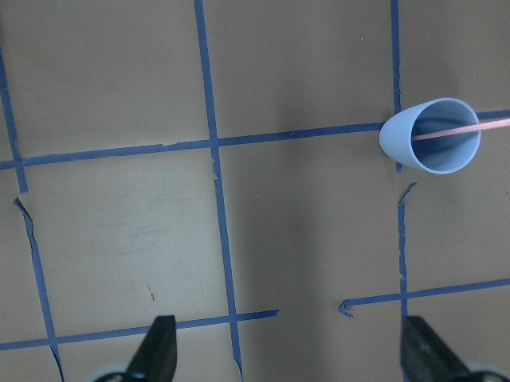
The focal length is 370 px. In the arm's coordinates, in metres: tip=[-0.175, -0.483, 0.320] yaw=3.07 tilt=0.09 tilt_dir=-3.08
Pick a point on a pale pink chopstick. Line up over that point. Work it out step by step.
Pale pink chopstick: at (468, 129)
Going straight down, the gripper lands at: (247, 212)
Offset right in the picture ≈ 0.230 m
Offset up in the picture ≈ 0.097 m
Picture right, in the arm's axes = (cos(yaw), sin(yaw)) = (cos(3.07), sin(3.07)) = (-0.997, 0.072)
Picture up, in the arm's axes = (-sin(yaw), cos(yaw)) = (-0.072, -0.997)
Move = offset right × picture right + offset up × picture up = 0.230 × (-0.997, 0.072) + 0.097 × (-0.072, -0.997) = (-0.236, -0.080) m
Target = tip + move = (-0.175, -0.483) + (-0.236, -0.080) = (-0.411, -0.563) m
Length of the move = √((-0.236)² + (-0.080)²) = 0.249 m
Already lined up (within 0.02 m)? 0.249 ≥ 0.02, so no
